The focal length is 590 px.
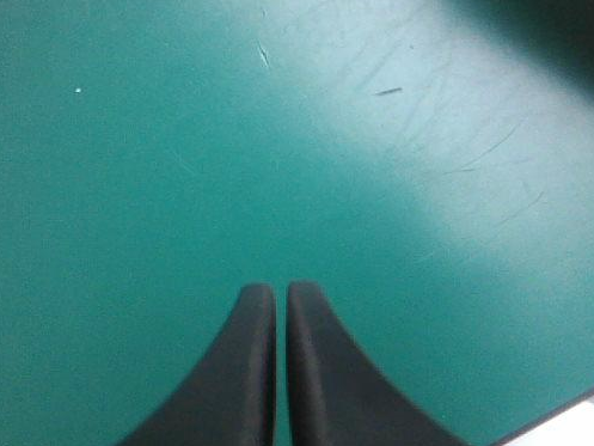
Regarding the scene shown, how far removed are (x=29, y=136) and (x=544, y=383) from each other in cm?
22.3

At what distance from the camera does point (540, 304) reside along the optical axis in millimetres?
218

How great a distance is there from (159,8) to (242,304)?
16.9cm

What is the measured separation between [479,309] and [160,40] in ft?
0.529

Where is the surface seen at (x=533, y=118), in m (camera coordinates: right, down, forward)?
(0.084, -0.037, 0.214)

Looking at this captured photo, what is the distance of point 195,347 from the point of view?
0.791 ft

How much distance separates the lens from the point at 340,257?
0.751 ft

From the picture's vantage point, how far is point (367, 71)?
8.72 inches

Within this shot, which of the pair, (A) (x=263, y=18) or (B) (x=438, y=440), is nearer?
(B) (x=438, y=440)

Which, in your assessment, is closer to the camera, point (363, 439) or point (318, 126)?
point (363, 439)

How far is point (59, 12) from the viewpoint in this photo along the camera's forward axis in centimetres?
24.0

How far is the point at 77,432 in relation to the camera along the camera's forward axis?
25.3 centimetres

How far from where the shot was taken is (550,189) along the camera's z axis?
21.5 cm

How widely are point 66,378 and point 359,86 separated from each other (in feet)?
0.557

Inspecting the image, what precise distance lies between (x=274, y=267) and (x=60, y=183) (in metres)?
0.098

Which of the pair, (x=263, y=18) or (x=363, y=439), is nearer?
(x=363, y=439)

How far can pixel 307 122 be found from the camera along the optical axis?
22.7cm

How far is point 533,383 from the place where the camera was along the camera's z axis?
0.725 feet

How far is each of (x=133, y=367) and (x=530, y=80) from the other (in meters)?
0.189

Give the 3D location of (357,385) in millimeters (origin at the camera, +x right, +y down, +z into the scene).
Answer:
(8, 22, 82)

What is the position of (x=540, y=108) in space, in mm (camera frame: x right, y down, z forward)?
(87, -41, 213)
